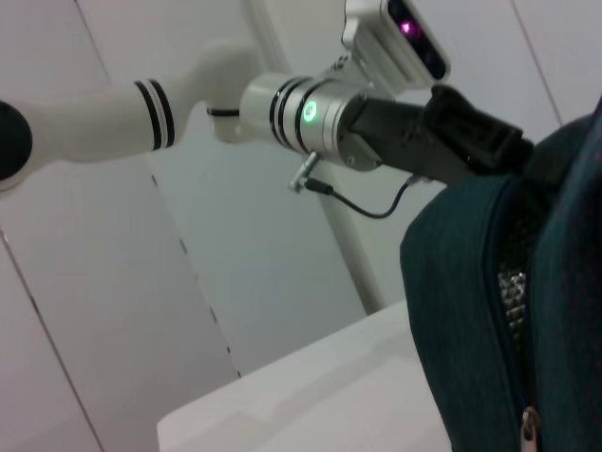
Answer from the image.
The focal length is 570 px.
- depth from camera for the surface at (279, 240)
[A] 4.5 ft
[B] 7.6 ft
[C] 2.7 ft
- [A]
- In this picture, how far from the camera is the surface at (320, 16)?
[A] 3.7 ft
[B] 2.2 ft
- [A]
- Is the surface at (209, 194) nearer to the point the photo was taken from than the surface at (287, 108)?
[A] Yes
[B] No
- [B]
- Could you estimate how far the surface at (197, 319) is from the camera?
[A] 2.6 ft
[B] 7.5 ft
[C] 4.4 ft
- [C]
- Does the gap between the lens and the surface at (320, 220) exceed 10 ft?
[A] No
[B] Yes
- [A]
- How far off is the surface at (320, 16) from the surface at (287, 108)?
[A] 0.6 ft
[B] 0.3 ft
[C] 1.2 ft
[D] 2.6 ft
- [D]
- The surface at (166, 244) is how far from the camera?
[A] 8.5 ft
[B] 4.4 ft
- [B]
